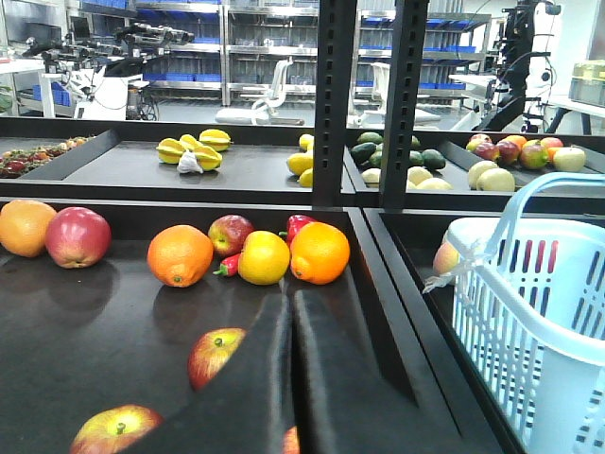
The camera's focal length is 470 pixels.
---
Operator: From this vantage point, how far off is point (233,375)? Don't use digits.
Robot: three inches
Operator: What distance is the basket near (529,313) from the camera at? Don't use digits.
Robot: fifteen inches
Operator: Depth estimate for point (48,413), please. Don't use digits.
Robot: eighteen inches
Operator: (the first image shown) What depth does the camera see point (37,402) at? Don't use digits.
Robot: nineteen inches
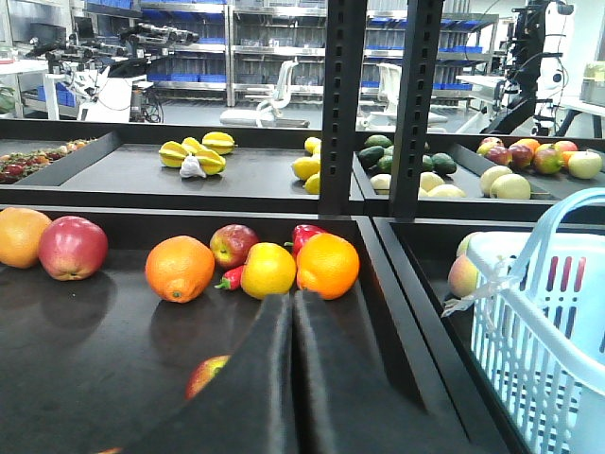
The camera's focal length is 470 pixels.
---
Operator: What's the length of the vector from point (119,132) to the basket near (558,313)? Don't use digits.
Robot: fifty-five inches
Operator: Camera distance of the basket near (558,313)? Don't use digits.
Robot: twenty-three inches
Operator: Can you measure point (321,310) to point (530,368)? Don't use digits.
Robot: fifteen inches
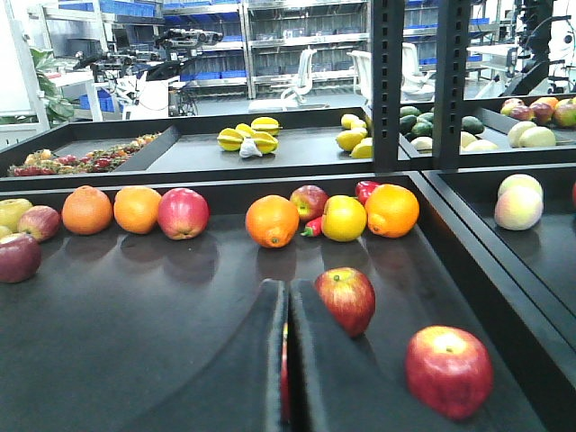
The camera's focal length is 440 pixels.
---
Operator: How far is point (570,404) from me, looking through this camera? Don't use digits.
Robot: fifteen inches
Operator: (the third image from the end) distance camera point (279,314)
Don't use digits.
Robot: four inches
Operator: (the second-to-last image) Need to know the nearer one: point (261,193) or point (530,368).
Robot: point (530,368)
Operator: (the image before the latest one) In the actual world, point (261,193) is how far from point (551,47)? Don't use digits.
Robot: sixty-nine inches
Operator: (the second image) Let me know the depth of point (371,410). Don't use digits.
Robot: three inches
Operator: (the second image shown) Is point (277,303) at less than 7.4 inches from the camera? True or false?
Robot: true
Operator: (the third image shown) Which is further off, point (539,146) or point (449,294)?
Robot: point (539,146)
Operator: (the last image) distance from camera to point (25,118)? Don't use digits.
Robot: sixty-five inches
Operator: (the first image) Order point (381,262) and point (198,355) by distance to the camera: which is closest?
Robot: point (198,355)
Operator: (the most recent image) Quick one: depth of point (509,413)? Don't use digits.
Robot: seventeen inches
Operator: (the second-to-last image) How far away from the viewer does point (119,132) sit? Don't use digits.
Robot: sixty-two inches
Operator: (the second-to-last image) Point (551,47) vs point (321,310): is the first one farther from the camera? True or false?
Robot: true
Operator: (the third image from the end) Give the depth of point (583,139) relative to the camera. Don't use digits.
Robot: sixty-three inches
